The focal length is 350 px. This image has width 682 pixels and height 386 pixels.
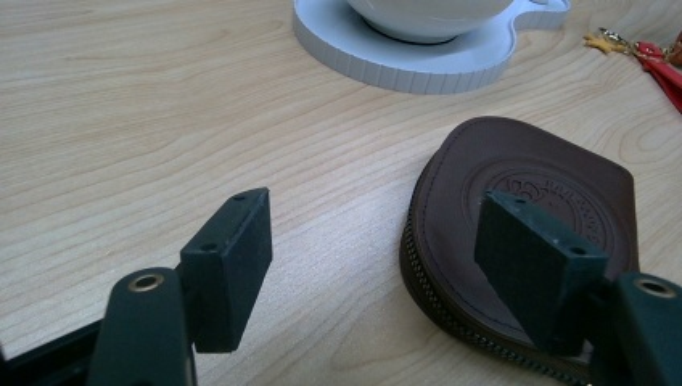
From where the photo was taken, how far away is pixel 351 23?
0.243m

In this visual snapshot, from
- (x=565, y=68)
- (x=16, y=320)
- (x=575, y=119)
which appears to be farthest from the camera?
(x=565, y=68)

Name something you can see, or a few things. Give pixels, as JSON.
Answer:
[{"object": "brown pouch", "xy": [531, 193]}]

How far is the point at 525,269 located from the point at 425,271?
4.5 cm

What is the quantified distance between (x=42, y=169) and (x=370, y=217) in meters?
0.146

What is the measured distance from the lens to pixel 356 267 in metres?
0.141

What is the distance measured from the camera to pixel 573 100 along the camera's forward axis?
0.239 m

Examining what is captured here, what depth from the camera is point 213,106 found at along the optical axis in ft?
0.628

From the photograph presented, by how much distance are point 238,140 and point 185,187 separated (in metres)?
0.037

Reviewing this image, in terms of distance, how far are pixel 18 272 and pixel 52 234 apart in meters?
0.017

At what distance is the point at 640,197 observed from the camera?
7.32 inches

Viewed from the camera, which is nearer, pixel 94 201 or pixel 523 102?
pixel 94 201

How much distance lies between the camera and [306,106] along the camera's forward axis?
20.1cm

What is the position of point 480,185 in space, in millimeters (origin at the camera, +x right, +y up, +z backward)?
(56, 3, -141)

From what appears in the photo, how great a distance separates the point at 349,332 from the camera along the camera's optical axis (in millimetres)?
125

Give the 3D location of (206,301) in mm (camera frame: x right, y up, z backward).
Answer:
(-26, -21, -68)

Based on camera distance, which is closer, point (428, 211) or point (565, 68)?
point (428, 211)

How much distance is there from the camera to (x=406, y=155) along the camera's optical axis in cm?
18.6
